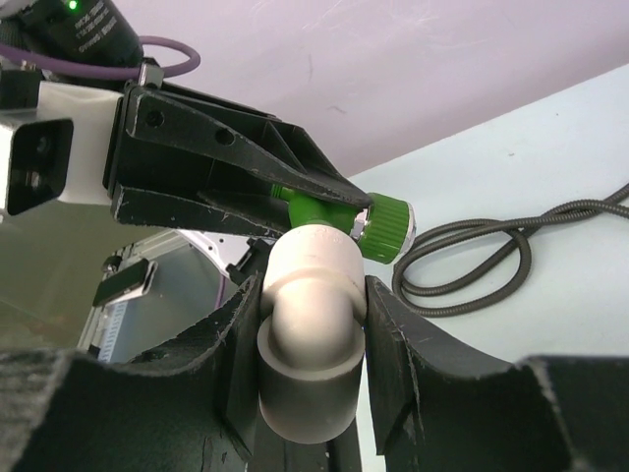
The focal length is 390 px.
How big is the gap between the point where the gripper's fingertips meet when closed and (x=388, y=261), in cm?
7.6

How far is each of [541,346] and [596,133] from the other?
357 mm

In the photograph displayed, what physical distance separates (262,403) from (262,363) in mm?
18

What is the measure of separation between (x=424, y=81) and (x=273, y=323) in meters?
0.68

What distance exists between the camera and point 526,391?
0.03 meters

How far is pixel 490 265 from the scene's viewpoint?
0.52m

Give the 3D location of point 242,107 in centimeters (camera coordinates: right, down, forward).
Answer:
(-4.5, -7.6, 22.4)

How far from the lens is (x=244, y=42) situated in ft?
2.06

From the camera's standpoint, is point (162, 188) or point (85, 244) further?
point (85, 244)

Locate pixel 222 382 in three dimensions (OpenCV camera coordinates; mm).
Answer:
(-19, 28, 75)

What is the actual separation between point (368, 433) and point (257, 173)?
396mm

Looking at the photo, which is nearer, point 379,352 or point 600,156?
point 379,352

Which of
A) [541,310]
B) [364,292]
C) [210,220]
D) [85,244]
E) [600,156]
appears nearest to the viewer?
[364,292]

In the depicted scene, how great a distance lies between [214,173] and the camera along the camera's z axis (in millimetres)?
222

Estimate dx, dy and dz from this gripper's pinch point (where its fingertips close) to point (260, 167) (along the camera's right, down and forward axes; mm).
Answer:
(-28, -53, 48)

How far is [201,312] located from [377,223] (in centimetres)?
59.5

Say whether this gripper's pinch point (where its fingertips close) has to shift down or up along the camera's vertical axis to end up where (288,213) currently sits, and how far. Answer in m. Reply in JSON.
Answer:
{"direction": "up", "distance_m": 0.031}

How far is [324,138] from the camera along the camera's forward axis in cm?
76.9

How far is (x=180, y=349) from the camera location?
78mm

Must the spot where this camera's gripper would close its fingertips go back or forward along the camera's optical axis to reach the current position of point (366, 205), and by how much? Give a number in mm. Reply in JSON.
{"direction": "forward", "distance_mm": 52}

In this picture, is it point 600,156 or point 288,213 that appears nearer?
point 288,213

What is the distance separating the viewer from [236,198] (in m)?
0.22

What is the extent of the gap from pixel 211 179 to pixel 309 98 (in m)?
0.53

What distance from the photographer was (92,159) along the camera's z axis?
19.0 centimetres

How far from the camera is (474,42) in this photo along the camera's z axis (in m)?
0.64

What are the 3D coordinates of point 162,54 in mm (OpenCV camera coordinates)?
(-260, -305, 633)

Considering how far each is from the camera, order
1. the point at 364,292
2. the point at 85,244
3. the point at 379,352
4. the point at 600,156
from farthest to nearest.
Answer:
1. the point at 85,244
2. the point at 600,156
3. the point at 364,292
4. the point at 379,352
